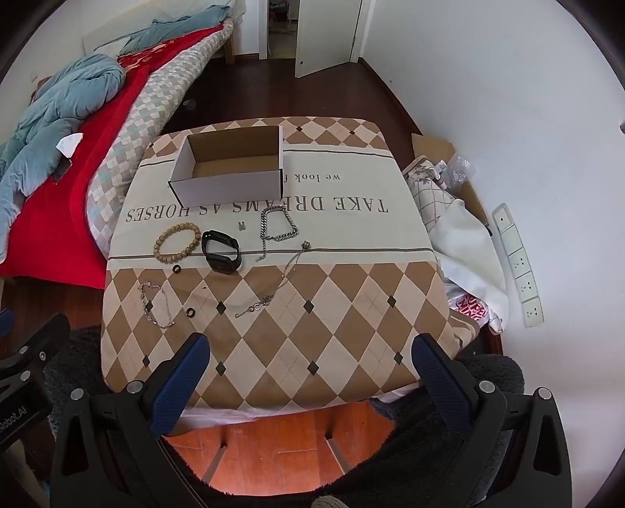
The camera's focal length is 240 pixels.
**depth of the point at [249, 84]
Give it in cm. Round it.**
It's roughly 135 centimeters from the lens.

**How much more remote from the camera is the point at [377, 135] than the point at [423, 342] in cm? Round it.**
Roughly 40 centimeters.

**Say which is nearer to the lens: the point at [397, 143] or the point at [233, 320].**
The point at [233, 320] is closer.

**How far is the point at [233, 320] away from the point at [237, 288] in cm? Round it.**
That's roughly 4 centimeters.

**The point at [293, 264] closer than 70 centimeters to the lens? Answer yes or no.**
yes

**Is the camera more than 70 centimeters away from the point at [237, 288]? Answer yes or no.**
no

